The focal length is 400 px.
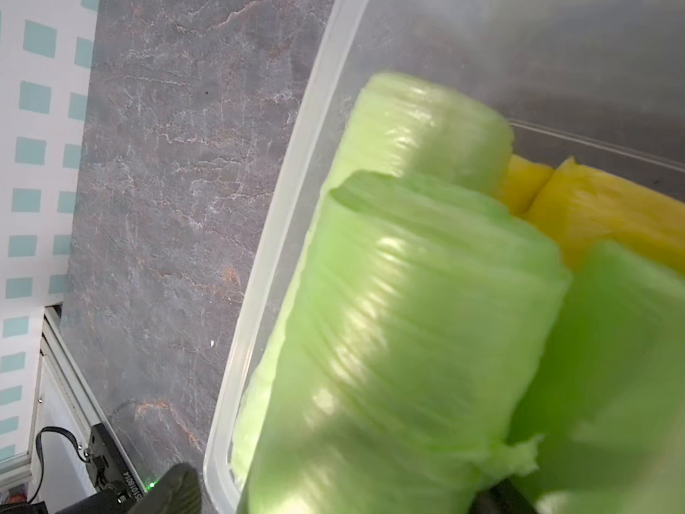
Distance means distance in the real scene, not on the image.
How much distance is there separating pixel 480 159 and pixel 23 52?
0.53 meters

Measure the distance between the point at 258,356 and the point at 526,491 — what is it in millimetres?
87

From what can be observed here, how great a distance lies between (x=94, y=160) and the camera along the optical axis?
44.3 centimetres

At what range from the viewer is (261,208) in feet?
0.91

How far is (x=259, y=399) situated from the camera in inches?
5.33

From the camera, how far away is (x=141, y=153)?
0.38m

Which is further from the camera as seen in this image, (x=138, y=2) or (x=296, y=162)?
(x=138, y=2)

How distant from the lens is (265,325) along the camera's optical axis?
137 millimetres

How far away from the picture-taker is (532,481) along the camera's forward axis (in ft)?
0.30

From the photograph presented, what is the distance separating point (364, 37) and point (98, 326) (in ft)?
1.53

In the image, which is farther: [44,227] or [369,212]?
[44,227]

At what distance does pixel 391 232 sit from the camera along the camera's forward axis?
76mm

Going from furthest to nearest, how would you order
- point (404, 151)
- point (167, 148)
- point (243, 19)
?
point (167, 148), point (243, 19), point (404, 151)

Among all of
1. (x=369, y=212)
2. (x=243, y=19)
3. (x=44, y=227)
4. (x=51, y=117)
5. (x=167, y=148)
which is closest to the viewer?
(x=369, y=212)

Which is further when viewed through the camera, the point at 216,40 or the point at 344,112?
the point at 216,40

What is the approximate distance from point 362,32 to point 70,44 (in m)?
0.49

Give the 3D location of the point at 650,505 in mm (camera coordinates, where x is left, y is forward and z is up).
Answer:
(-63, 83, -48)

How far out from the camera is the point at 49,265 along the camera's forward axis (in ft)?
1.78

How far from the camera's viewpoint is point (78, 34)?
0.45 m

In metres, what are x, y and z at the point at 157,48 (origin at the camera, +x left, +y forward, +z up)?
(0.163, 0.350, 0.170)

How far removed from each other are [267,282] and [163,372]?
0.29m

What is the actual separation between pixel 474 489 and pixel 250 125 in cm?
25.5

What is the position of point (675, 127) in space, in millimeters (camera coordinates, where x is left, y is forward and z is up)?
(-117, 146, 42)
